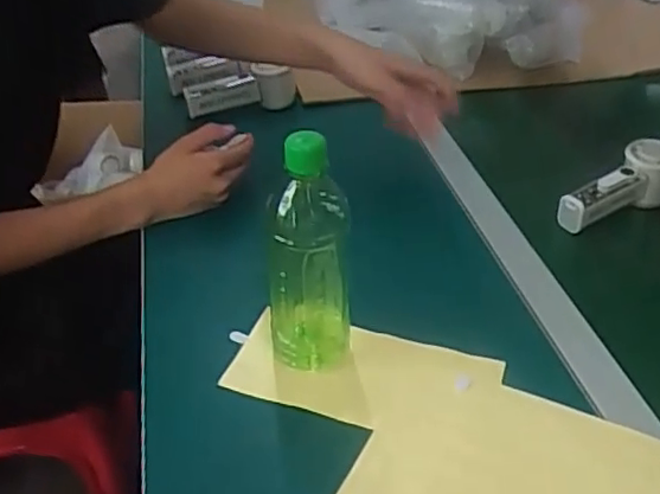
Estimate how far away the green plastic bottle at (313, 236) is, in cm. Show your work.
Edge pixels: (309, 129), (307, 370)
Real span ~ 18.9 cm
Span in the image = sqrt((309 - 307)**2 + (370 - 129)**2) = 241 px
Focal length ~ 730 px
Depth = focal length * real span / span in the image = 730 * 18.9 / 241 = 57.2 cm
